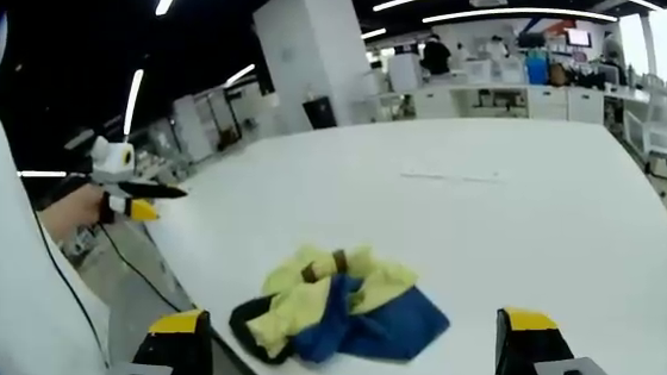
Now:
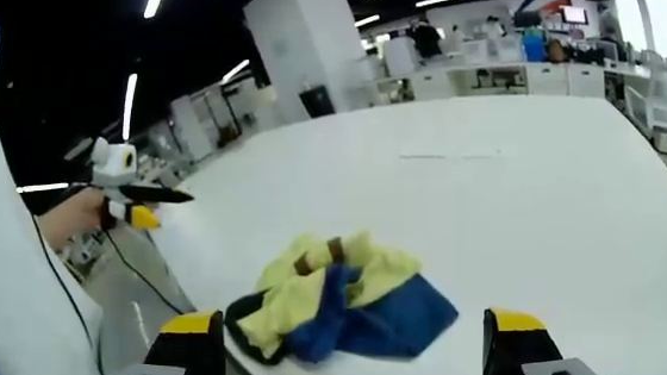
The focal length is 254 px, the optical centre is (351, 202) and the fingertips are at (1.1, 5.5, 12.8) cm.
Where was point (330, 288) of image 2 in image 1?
[334, 296]
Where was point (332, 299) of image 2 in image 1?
[336, 306]
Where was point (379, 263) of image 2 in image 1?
[379, 275]
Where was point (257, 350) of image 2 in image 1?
[263, 350]
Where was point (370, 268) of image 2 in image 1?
[370, 279]
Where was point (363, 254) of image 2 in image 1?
[365, 266]
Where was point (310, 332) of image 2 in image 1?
[313, 335]
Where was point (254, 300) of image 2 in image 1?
[261, 303]
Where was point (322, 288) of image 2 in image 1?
[327, 296]
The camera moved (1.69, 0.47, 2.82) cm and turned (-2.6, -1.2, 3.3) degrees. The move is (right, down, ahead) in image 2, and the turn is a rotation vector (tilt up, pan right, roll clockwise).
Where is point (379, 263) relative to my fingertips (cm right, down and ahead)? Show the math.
Same point in image 1: (379, 275)
Lens distortion: small
Corrected for the turn = (379, 275) rotated by (2.6, 1.2, -3.3) degrees = (388, 261)
Shift in x = 388 - 379 = 9 px, too small to triangulate
Estimated depth ≈ 33.8 cm
Right of the camera ≈ 3.8 cm
Down from the camera ≈ 8.3 cm
From the fingertips = (right, down, depth) - fingertips = (3.8, 8.3, 33.8) - (1.1, 5.5, 12.8) = (2.7, 2.8, 21.0) cm
Would the fingertips close on that exact spot? no
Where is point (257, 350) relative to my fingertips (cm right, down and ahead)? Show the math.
Same point in image 1: (263, 350)
Lens distortion: too large to triangulate
Estimated depth ≈ 27.1 cm
Right of the camera ≈ -12.1 cm
Down from the camera ≈ 19.2 cm
From the fingertips = (right, down, depth) - fingertips = (-12.1, 19.2, 27.1) - (1.1, 5.5, 12.8) = (-13.2, 13.7, 14.3) cm
Would the fingertips close on that exact spot? no
